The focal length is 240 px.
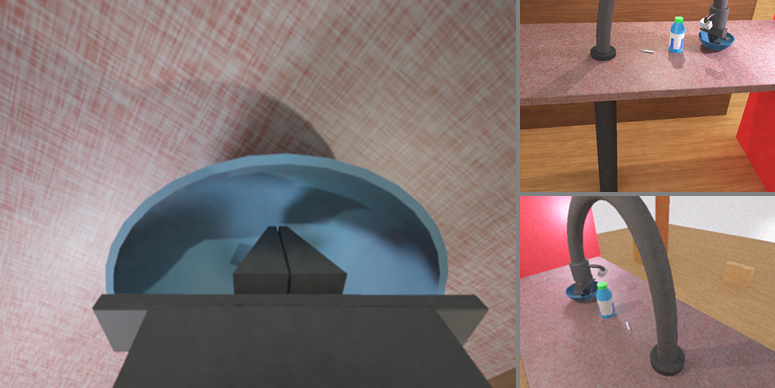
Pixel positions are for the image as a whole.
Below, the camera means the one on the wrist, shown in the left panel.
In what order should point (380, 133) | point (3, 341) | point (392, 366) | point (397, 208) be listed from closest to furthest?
point (392, 366), point (397, 208), point (380, 133), point (3, 341)

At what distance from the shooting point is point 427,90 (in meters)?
0.100

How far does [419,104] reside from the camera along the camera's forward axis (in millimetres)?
103

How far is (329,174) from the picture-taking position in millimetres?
89

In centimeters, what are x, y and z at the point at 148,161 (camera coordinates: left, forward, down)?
(5.3, 11.5, -1.5)

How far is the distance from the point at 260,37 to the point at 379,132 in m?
0.066

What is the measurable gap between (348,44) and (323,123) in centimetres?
3.1

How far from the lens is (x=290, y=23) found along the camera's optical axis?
89 mm

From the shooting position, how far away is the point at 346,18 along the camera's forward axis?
0.088 meters

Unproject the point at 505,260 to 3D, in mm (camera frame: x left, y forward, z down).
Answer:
(-153, 146, 41)

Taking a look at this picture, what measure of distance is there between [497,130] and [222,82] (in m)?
0.126

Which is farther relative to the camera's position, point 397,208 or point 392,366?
point 397,208

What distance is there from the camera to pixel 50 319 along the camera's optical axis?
0.562ft

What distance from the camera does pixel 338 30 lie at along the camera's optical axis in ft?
0.295

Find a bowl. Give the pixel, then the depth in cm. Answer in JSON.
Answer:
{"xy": [262, 196], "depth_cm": 11.9}

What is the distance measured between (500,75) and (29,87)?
19.6 centimetres

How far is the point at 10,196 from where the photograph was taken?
123mm
